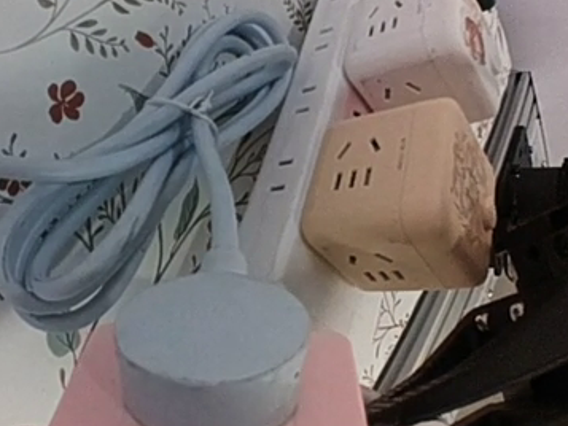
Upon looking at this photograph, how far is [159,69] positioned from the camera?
22.4 cm

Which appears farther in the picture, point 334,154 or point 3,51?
point 334,154

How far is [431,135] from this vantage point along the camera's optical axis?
180 mm

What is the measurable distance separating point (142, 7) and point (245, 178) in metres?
0.10

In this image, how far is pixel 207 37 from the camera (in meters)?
0.22

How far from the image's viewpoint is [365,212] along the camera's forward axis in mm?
184

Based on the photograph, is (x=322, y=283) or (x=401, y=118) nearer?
(x=401, y=118)

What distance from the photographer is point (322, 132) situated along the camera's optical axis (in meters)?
0.22

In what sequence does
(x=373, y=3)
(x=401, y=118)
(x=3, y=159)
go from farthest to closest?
(x=373, y=3) → (x=401, y=118) → (x=3, y=159)

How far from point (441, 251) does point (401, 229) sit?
1.6cm

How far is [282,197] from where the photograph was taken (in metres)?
0.20

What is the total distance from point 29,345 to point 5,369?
0.042ft

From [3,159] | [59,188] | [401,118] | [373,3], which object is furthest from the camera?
[373,3]

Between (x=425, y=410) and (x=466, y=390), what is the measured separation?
12 millimetres

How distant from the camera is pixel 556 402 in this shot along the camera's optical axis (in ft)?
0.51

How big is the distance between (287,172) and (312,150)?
0.01 meters

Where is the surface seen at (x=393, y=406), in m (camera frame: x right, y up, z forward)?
(0.031, -0.052, 0.141)

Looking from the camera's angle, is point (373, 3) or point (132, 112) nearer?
point (132, 112)

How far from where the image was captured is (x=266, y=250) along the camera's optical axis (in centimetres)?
19.6

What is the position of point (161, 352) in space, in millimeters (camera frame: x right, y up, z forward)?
(-20, -23, 87)

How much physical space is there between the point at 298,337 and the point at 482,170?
0.13m

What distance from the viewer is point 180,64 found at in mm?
208

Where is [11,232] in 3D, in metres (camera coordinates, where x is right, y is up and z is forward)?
(-0.085, -0.007, 0.156)
